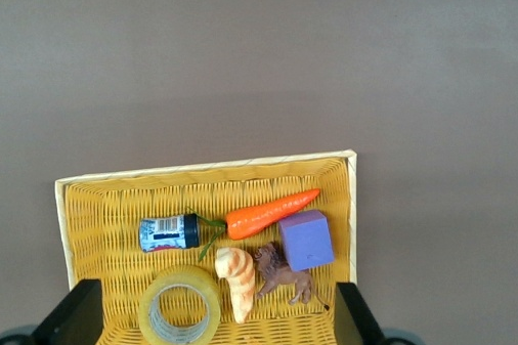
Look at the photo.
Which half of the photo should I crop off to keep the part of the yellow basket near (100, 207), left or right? right
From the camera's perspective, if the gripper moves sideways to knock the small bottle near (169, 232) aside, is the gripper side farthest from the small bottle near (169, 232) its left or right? right
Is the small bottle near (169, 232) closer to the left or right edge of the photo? left
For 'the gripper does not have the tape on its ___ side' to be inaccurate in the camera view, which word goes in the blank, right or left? left
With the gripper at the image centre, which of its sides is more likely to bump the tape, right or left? left
